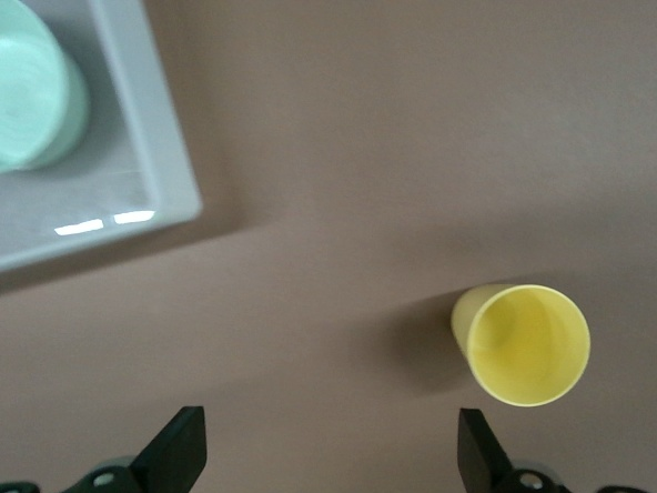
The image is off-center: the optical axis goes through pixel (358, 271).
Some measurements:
Question: Estimate the camera-relative 3D coordinates of the yellow cup. Units: cm. Axes: x right, y down, z forward.
Answer: (12.3, 5.4, 31.3)

